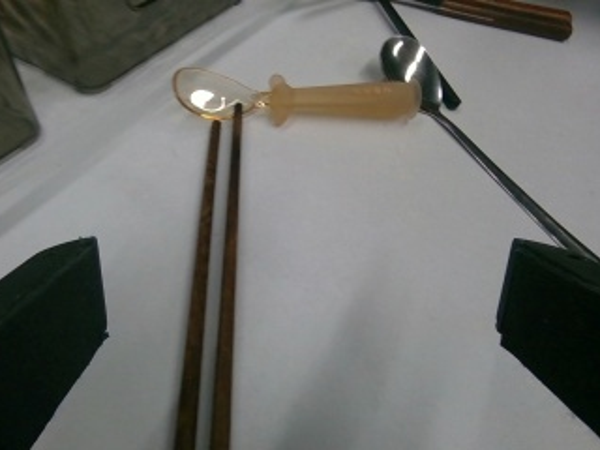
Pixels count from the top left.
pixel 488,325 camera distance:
16 centimetres.
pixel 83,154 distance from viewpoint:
18 centimetres.
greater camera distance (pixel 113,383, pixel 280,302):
Pixel 280,302.
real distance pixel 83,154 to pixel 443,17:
28 centimetres.
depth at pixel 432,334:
16 centimetres.
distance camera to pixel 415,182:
20 centimetres.
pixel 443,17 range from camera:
32 centimetres.
